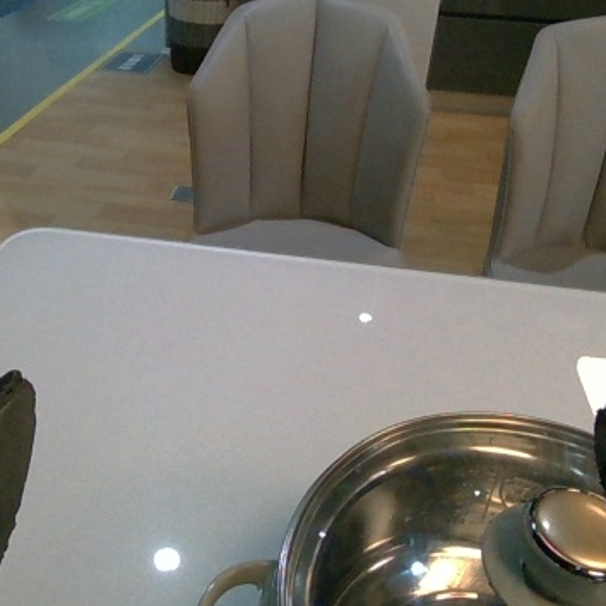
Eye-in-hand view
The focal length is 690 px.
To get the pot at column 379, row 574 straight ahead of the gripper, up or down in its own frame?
Move down.
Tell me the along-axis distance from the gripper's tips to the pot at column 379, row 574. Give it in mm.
165 millimeters more.
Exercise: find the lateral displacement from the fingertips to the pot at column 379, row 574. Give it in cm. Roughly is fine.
Roughly 6 centimeters right.
